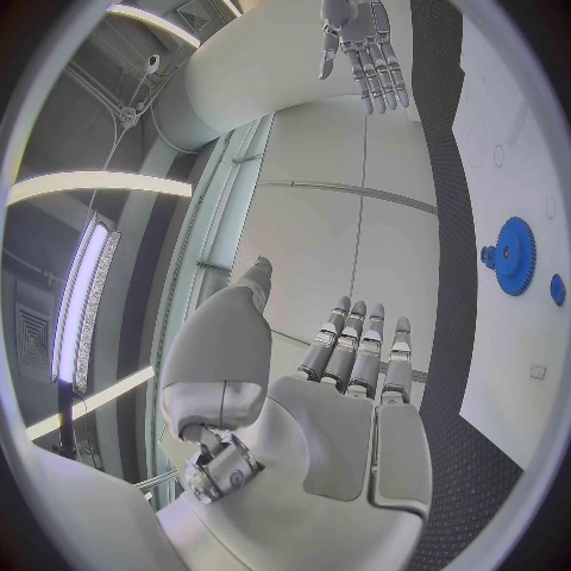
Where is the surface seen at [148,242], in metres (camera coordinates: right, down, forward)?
(-1.240, -0.322, 1.105)

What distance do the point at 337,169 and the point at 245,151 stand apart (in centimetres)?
138.6

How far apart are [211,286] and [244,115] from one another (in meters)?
1.33

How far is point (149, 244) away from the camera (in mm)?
1116

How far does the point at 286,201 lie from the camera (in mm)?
1087

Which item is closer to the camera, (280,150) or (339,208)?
(339,208)

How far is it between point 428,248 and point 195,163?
228.7 centimetres

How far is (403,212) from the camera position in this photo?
784 millimetres

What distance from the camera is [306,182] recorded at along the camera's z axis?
1065 mm

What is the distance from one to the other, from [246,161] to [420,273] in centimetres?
197.5

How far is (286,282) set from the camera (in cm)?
96.1

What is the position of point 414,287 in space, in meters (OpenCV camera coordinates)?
(0.671, 0.000, 0.708)

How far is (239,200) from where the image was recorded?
1.60 meters

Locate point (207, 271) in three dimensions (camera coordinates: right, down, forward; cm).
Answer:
(-78.8, -12.2, 148.0)

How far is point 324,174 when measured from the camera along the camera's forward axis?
3.380ft

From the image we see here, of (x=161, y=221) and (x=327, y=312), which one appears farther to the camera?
(x=161, y=221)

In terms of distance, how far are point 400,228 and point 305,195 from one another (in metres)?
0.63

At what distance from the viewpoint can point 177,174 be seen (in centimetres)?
141.3

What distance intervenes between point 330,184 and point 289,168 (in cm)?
38.3

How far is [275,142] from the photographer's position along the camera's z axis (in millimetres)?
1305

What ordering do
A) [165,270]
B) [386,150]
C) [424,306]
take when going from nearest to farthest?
[424,306], [386,150], [165,270]

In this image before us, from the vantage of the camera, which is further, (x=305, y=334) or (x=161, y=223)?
(x=161, y=223)

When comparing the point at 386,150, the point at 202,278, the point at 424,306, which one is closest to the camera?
the point at 424,306
